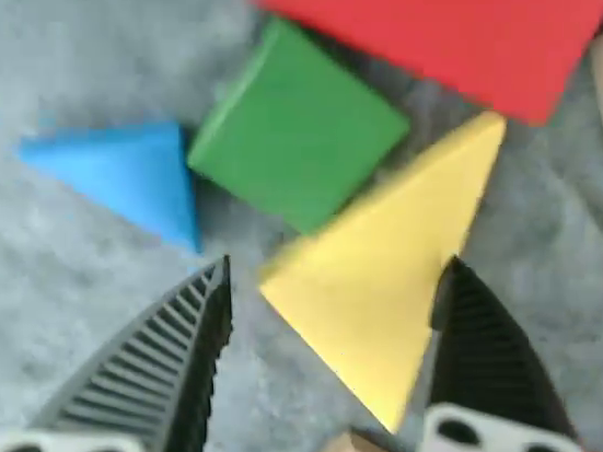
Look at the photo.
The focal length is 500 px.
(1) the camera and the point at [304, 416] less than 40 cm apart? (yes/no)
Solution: Yes.
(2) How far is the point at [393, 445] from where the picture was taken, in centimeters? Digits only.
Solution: 17.2
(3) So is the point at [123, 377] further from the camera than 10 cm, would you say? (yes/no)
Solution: No.
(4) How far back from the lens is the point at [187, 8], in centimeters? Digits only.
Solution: 9.6
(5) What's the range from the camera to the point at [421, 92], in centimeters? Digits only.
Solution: 11.2
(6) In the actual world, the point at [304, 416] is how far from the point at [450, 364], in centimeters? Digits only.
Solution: 8.2
